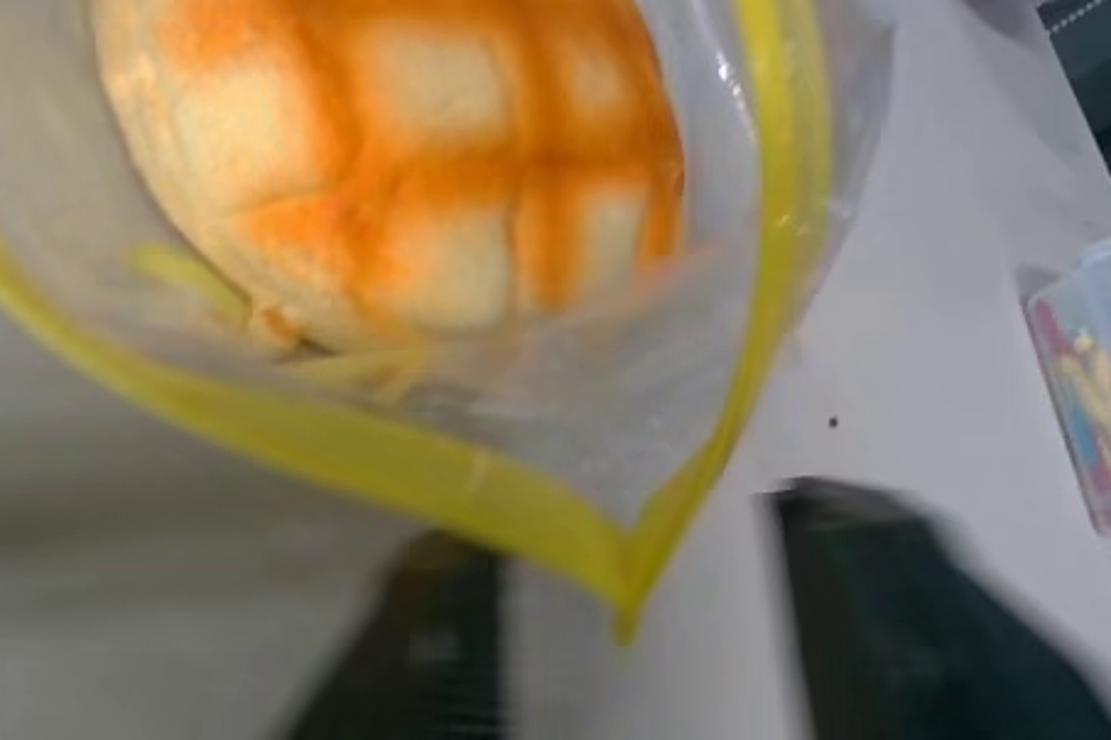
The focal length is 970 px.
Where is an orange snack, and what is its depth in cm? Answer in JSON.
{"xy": [383, 82], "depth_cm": 10.9}
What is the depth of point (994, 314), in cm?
34.9
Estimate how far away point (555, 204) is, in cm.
12.4
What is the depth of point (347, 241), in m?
0.111
